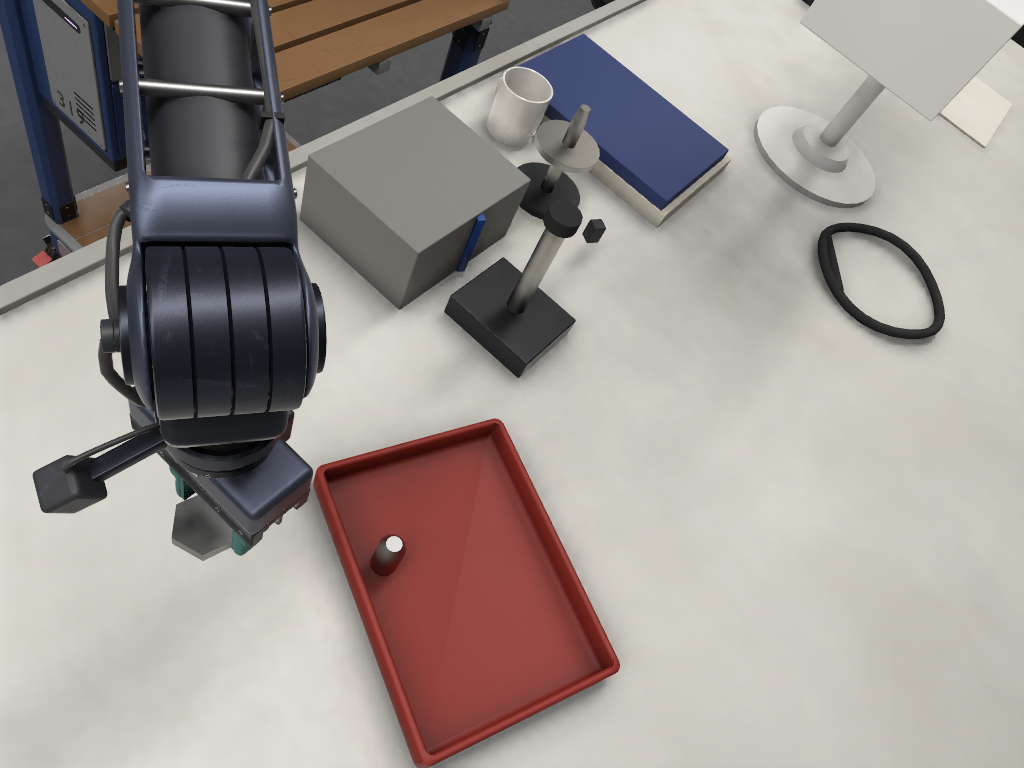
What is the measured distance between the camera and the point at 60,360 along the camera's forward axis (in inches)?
30.51

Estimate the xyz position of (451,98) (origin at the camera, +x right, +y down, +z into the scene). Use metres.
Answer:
(-0.096, -0.451, 1.201)

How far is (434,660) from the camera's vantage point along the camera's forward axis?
0.733 m

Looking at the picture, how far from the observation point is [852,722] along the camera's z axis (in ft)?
2.786

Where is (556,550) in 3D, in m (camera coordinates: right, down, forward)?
(0.047, 0.178, 0.810)

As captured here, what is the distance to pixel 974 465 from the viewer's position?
3.750ft

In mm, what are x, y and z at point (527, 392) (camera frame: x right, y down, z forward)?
(19, 11, 945)

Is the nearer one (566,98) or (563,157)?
(563,157)

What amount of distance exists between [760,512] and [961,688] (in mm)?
312

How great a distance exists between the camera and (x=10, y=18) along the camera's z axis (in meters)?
1.211

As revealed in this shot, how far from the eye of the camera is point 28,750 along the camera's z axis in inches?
23.66

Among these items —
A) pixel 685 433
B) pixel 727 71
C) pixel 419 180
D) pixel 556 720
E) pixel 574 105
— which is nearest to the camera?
pixel 556 720

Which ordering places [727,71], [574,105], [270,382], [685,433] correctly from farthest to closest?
[727,71], [574,105], [685,433], [270,382]

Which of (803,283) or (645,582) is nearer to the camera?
(645,582)

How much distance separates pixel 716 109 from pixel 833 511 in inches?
32.13

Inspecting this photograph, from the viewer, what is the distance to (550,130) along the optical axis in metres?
1.074

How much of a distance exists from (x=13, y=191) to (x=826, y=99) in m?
1.846

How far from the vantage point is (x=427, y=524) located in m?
0.805

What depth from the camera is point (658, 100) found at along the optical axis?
129.5cm

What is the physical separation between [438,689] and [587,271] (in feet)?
2.010

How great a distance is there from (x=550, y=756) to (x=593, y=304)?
58.1 centimetres

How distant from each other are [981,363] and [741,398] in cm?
52.9

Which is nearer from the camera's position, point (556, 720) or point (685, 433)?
point (556, 720)
